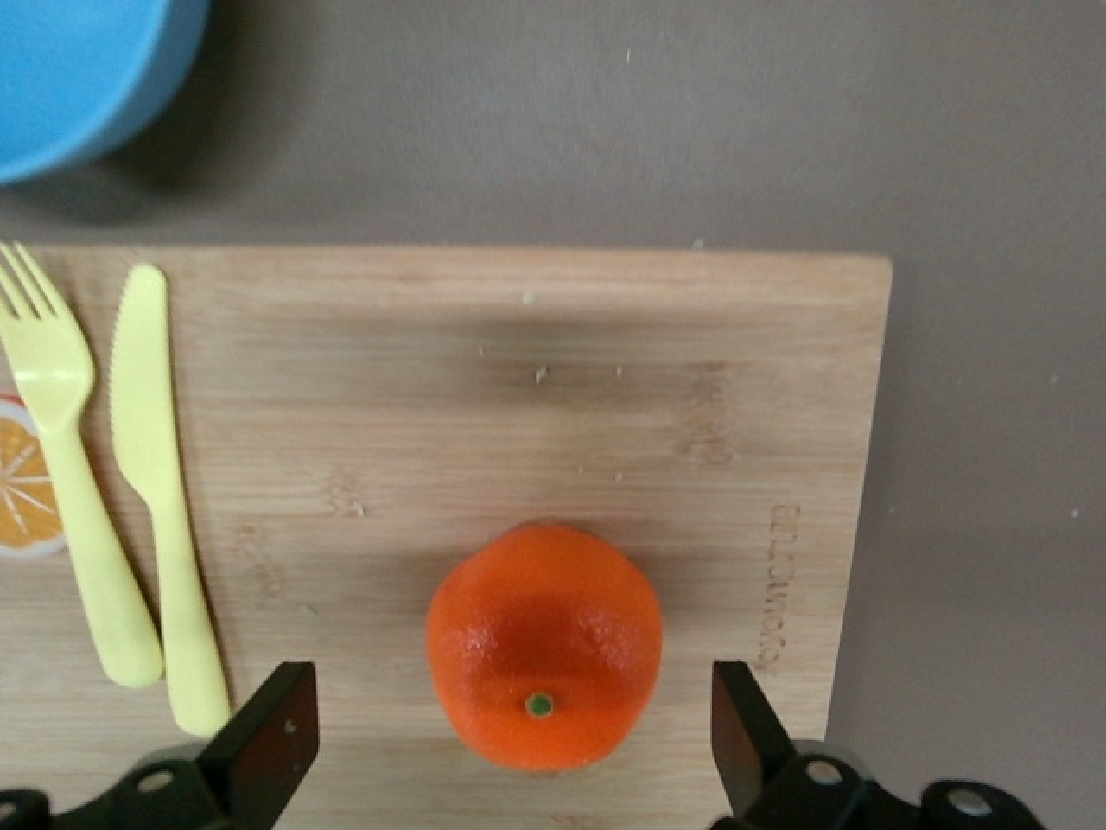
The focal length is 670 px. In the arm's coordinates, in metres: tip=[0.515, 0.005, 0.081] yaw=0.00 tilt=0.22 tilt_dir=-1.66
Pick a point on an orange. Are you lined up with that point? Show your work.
Orange: pixel (543, 645)
Spot straight below the gripper: (523, 612)
Gap right in the image ≈ 0.006 m
Gap up in the image ≈ -0.008 m
Image right, in the arm's axes = (cos(yaw), sin(yaw)) = (cos(0.00), sin(0.00)) = (1.000, 0.000)
Image up, in the arm's axes = (-sin(yaw), cos(yaw)) = (0.000, 1.000)
Move = gap right × image right + gap up × image up = 0.006 × (1.000, 0.000) + (-0.008) × (0.000, 1.000) = (0.006, -0.008) m
Target = tip + move = (0.515, 0.005) + (0.006, -0.008) = (0.521, -0.003) m
Distance to move = √(0.006² + (-0.008)²) = 0.010 m
Lined up (within 0.02 m)? 0.010 < 0.02, so yes
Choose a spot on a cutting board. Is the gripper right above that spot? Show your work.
Cutting board: pixel (517, 417)
Spot straight below the gripper: (523, 612)
Gap right in the image ≈ -0.003 m
Gap up in the image ≈ 0.043 m
Image right, in the arm's axes = (cos(yaw), sin(yaw)) = (cos(0.00), sin(0.00)) = (1.000, 0.000)
Image up, in the arm's axes = (-sin(yaw), cos(yaw)) = (0.000, 1.000)
Move = gap right × image right + gap up × image up = -0.003 × (1.000, 0.000) + 0.043 × (0.000, 1.000) = (-0.003, 0.043) m
Target = tip + move = (0.515, 0.005) + (-0.003, 0.043) = (0.512, 0.048) m
Distance to move = √((-0.003)² + 0.043²) = 0.043 m
Lined up (within 0.02 m)? 0.043 ≥ 0.02, so no
